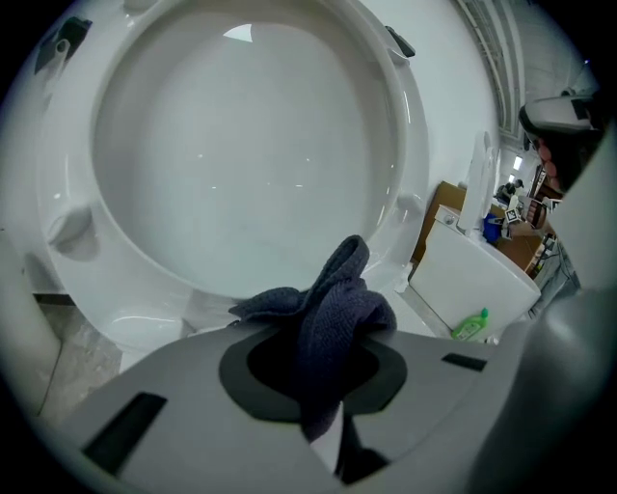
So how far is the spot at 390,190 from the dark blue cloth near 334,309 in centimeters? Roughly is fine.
Close to 17 centimeters.

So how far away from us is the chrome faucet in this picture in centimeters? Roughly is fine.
There isn't a chrome faucet in this view.

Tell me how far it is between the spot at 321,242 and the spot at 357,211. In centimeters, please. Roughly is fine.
About 6 centimeters, straight-line.

